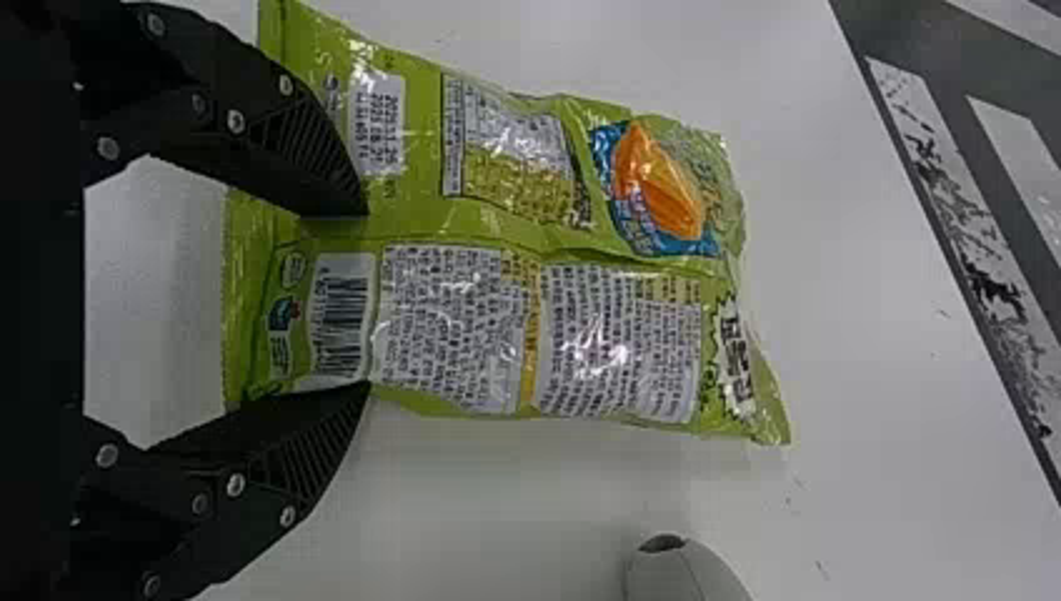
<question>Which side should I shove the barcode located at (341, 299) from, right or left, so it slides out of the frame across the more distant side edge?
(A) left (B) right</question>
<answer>(A)</answer>
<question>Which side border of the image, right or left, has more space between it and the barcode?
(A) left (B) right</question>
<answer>(B)</answer>
